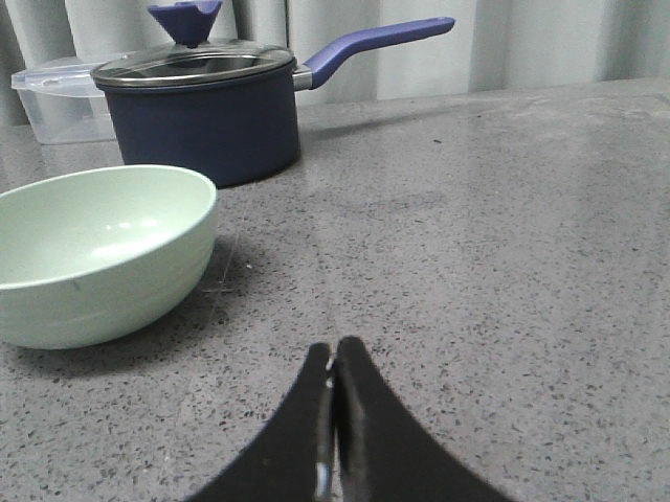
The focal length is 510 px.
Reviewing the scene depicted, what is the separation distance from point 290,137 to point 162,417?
11.66 inches

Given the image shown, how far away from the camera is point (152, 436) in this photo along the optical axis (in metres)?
0.199

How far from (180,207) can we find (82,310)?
10.7cm

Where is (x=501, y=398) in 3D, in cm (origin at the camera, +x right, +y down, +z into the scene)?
(6.6, 6.3, 20.2)

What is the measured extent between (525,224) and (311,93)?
1.343 ft

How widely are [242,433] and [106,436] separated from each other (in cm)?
5.3

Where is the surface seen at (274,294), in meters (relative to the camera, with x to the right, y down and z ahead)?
(-0.031, 0.030, 0.280)

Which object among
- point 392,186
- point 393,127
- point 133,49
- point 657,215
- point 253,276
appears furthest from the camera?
point 133,49

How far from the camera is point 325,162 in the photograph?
464mm

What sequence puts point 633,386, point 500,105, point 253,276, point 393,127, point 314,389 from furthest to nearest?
point 500,105 > point 393,127 > point 253,276 > point 633,386 > point 314,389

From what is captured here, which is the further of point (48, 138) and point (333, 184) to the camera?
point (48, 138)

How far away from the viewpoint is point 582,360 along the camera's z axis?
0.718ft

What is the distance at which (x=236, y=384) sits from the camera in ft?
0.723

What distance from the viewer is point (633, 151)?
1.425 feet

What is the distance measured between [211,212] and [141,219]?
88 mm

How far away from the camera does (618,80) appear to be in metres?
0.666

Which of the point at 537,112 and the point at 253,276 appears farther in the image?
the point at 537,112

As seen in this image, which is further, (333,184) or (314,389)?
(333,184)

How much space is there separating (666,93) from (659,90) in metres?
0.019

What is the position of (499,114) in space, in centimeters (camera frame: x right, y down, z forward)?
(18.3, -13.6, 56.4)

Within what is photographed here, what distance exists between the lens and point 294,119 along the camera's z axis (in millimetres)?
460

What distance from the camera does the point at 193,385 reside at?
0.727ft

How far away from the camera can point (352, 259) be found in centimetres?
30.6
